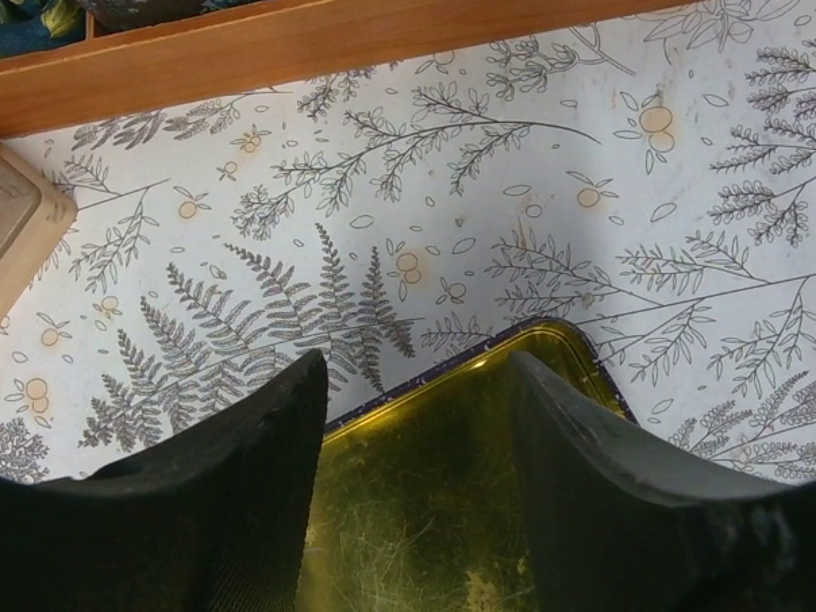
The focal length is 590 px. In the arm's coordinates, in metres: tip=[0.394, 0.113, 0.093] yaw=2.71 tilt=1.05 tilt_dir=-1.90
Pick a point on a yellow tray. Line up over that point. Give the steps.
Yellow tray: at (416, 537)
Going straight down, the gripper lands at: (457, 376)
Error right in the image ~ -0.017 m
Error up in the image ~ -0.062 m
Image right, in the arm's axes = (cos(yaw), sin(yaw)) = (cos(2.71), sin(2.71)) = (-0.908, 0.418)
Image up, in the arm's axes = (-sin(yaw), cos(yaw)) = (-0.418, -0.908)
Move = error right * image right + error up * image up = -0.017 * (-0.908, 0.418) + (-0.062) * (-0.418, -0.908) = (0.041, 0.049) m
New position = tip + move = (0.394, 0.113) + (0.041, 0.049) = (0.435, 0.162) m
Distance to move = sqrt(0.041**2 + 0.049**2) = 0.064 m
Lined up already (within 0.02 m)? 0.064 >= 0.02, so no
